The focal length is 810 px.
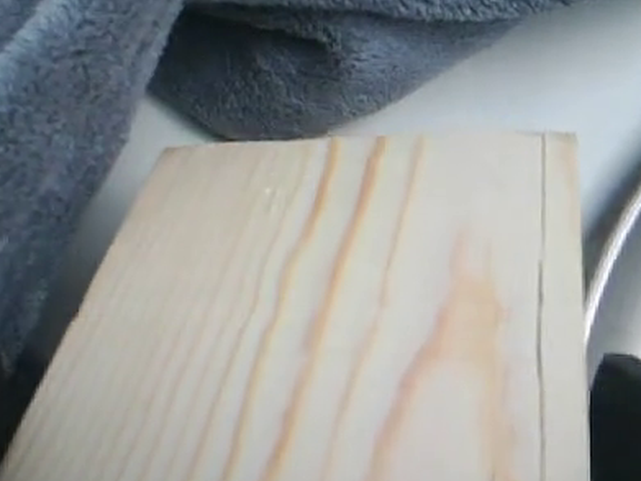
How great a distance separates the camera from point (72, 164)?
14.8cm

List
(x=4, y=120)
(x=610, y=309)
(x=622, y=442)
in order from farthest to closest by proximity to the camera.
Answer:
(x=610, y=309) → (x=4, y=120) → (x=622, y=442)

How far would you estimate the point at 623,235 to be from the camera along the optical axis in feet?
0.664

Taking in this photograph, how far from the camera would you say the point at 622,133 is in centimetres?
20.9

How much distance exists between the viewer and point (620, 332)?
192 millimetres

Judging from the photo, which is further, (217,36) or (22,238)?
(217,36)

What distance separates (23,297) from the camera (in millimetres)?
152

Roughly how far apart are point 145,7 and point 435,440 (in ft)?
0.295

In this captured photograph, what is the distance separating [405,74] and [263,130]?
0.135ft

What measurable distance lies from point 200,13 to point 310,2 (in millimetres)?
34

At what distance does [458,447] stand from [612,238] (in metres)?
0.118

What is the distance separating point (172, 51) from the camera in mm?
206

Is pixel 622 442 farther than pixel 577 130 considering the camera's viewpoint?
No

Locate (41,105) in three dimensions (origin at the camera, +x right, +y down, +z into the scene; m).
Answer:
(-0.048, -0.023, 0.138)

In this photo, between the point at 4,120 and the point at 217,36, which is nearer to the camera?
the point at 4,120

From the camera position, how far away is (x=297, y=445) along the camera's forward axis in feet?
0.344

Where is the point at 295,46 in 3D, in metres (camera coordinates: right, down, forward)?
(-0.006, -0.045, 0.185)

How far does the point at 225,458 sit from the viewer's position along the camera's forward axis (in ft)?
0.344

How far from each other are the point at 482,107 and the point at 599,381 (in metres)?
0.111

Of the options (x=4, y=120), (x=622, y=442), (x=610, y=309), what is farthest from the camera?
(x=610, y=309)

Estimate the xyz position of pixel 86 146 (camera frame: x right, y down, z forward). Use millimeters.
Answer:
(-44, -17, 148)

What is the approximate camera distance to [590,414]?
0.120 m
